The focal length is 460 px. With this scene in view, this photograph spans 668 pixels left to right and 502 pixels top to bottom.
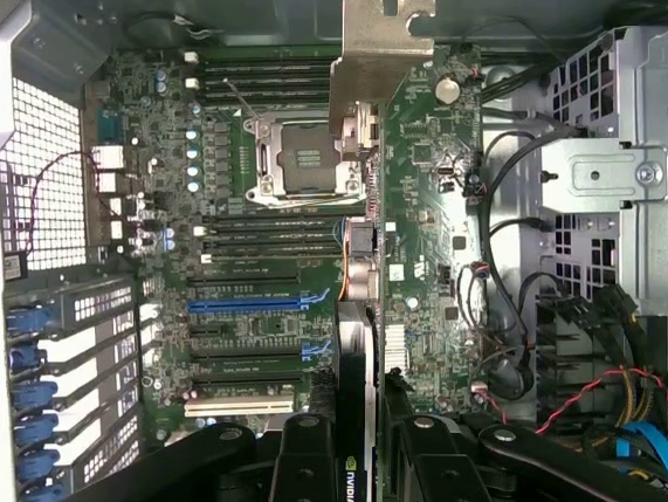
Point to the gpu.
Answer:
(359,263)

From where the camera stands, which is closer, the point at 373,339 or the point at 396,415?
the point at 396,415

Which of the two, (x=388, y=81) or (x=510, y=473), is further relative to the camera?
(x=388, y=81)

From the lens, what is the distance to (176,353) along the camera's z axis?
0.376 metres

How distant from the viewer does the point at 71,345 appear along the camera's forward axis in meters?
0.277

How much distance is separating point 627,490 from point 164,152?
1.195ft

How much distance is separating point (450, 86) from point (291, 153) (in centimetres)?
13.9

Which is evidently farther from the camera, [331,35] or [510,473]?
[331,35]

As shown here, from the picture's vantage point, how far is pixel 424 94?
1.218 ft

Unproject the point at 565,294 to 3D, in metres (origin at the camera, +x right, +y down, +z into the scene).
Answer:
(0.187, 0.035, 0.369)

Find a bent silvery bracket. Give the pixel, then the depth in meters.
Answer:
[377, 49], 0.112 meters

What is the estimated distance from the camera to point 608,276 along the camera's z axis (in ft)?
1.029

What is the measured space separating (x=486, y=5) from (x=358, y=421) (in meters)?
0.293

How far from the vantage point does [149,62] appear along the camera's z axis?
14.33 inches

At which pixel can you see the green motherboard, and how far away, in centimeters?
(433, 196), 37.5 centimeters

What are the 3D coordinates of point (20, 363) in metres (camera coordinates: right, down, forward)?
(-0.172, 0.062, 0.252)

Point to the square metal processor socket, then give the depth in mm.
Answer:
[303, 159], 368 mm

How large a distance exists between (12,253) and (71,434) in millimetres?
116

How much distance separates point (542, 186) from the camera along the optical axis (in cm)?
29.7

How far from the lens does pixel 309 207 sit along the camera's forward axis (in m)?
0.371

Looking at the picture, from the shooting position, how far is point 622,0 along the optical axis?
0.995 ft
